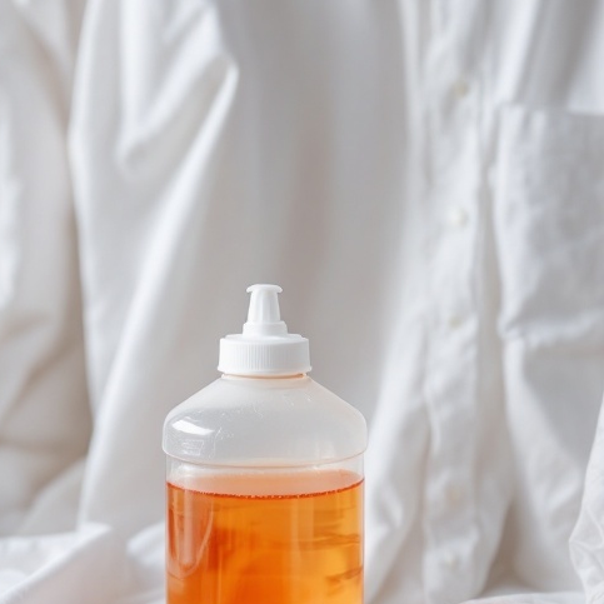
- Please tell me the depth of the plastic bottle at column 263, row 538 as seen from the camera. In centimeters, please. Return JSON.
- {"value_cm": 105.2}
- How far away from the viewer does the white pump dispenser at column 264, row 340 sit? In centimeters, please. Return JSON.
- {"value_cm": 106.2}
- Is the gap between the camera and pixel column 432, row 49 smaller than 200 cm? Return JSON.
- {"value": true}
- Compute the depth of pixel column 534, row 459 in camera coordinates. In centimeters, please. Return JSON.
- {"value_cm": 124.5}
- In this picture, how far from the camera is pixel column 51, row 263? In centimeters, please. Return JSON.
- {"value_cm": 140.3}
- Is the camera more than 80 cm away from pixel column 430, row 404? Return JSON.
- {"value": true}
